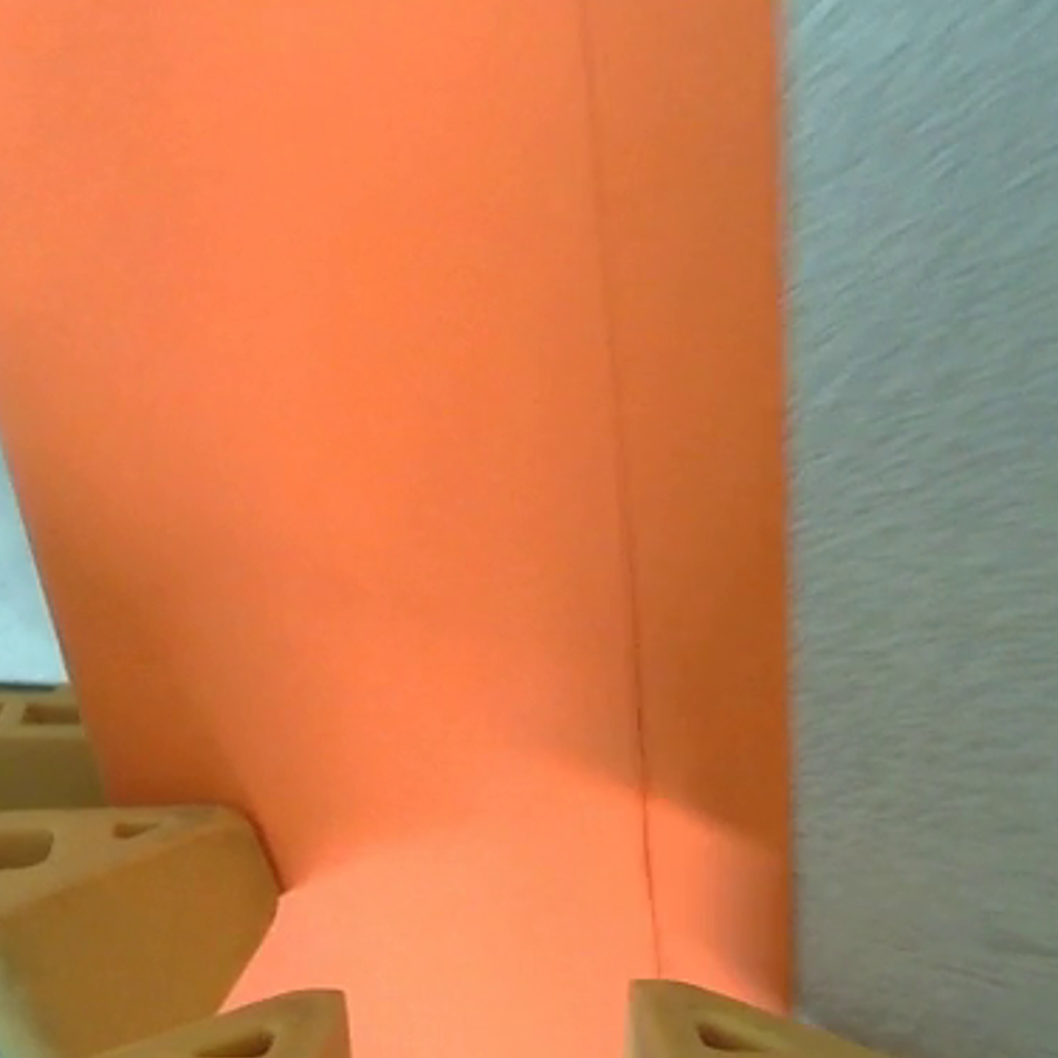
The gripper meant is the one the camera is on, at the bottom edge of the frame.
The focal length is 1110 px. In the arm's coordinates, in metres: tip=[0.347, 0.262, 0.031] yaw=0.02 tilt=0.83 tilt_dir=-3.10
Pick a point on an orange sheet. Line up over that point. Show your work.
Orange sheet: at (365, 275)
Where the gripper would land: (641, 927)
Error right in the picture ≈ -0.031 m
Error up in the picture ≈ 0.057 m
Picture right, in the arm's axes = (cos(yaw), sin(yaw)) = (cos(0.02), sin(0.02)) = (1.000, 0.020)
Picture up, in the arm's axes = (-sin(yaw), cos(yaw)) = (-0.020, 1.000)
Move = error right · picture right + error up · picture up = -0.031 · (1.000, 0.020) + 0.057 · (-0.020, 1.000) = (-0.032, 0.056) m
New position = tip + move = (0.347, 0.262) + (-0.032, 0.056) = (0.315, 0.318) m
Distance to move = √((-0.032)² + 0.056²) = 0.064 m
Lined up already (within 0.02 m)? 0.064 ≥ 0.02, so no
